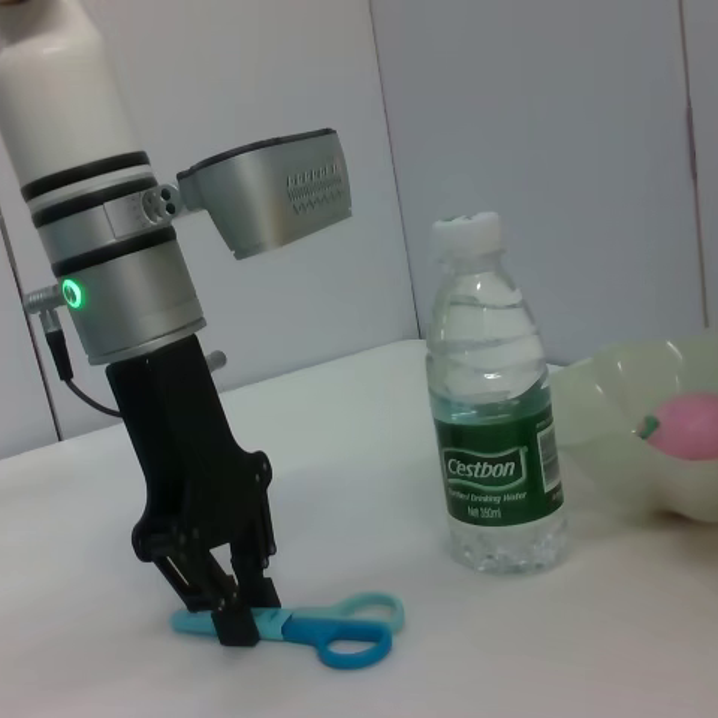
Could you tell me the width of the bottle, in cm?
Approximately 5.6 centimetres.
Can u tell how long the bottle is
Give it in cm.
Approximately 17.5 centimetres.
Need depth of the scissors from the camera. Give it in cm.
Approximately 42.9 centimetres.
